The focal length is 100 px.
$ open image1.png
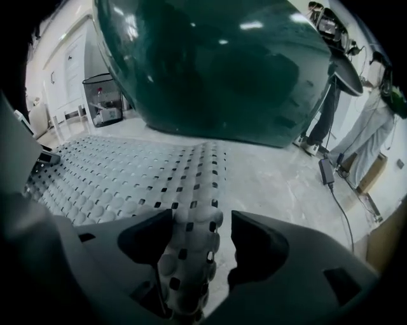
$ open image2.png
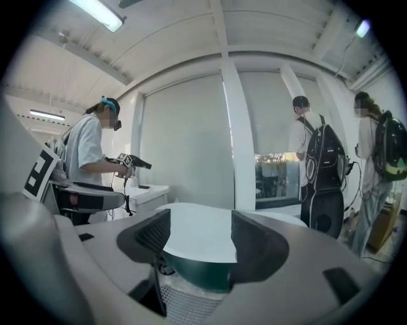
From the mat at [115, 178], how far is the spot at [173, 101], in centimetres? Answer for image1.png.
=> 23.3 centimeters
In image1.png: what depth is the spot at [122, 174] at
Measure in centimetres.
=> 12.7 centimeters
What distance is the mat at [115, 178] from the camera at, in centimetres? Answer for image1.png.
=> 12.2 centimeters
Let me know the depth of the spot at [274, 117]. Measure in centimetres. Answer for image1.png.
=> 26.7 centimeters
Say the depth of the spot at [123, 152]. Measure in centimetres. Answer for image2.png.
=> 138.4 centimeters
